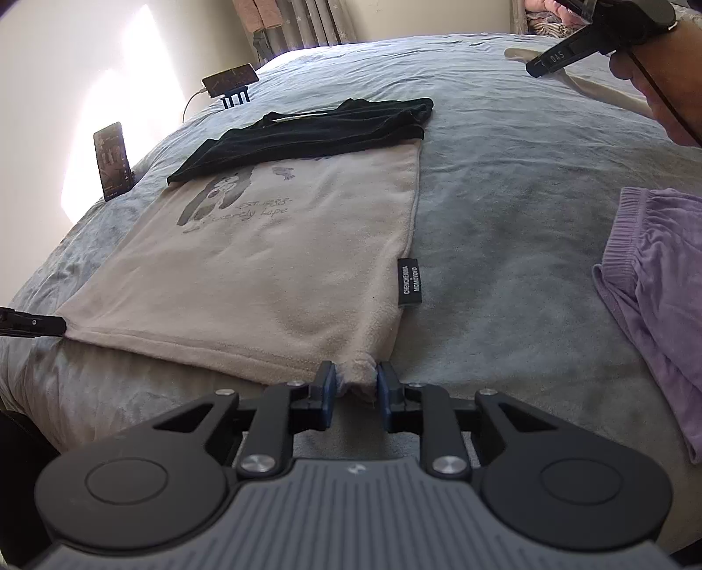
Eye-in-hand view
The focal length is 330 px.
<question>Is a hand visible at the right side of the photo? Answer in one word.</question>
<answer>Yes</answer>
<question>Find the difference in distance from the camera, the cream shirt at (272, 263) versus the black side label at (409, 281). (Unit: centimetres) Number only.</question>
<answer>4.3</answer>
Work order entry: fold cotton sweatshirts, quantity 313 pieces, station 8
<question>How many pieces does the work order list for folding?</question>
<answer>313 pieces</answer>
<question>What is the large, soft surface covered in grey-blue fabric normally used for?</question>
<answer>It is normally used for sleeping or resting on.</answer>
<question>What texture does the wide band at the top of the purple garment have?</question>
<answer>Ribbed or gathered</answer>
